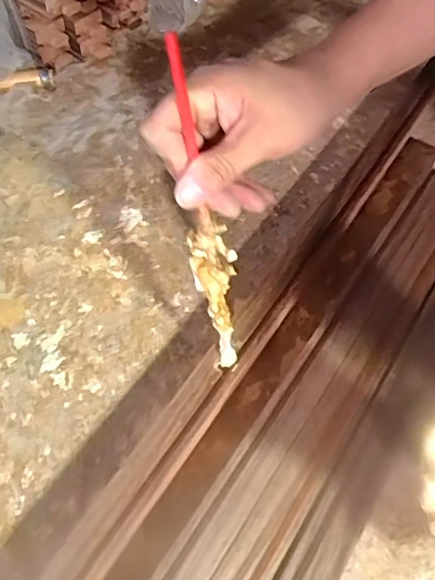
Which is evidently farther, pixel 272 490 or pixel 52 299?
pixel 52 299

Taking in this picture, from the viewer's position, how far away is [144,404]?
1.484 feet

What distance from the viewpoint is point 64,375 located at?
461mm

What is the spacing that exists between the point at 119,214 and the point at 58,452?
9.28 inches

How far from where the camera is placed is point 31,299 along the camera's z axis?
0.492 meters

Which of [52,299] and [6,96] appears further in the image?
[6,96]

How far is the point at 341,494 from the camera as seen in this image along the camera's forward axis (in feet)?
1.272

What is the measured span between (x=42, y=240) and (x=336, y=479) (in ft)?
1.125

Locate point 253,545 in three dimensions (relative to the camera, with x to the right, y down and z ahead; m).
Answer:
(0.022, 0.161, 0.367)

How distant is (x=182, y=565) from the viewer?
361 millimetres

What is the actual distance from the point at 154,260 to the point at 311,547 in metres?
0.273

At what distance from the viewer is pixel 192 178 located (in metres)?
0.316

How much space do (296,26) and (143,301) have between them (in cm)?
47.5

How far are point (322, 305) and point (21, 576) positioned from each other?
1.028ft

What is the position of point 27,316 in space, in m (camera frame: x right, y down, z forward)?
(-0.176, 0.023, 0.484)

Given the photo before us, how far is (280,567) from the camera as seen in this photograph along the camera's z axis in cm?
36.3

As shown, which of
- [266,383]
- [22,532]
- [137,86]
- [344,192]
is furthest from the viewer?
[137,86]

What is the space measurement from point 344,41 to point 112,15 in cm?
42.5

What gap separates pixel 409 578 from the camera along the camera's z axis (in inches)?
15.92

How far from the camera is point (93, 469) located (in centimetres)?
42.4

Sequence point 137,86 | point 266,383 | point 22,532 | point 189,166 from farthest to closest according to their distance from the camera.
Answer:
point 137,86, point 266,383, point 22,532, point 189,166

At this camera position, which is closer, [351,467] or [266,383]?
[351,467]

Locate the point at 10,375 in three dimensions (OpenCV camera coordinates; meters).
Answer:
(-0.178, 0.071, 0.459)
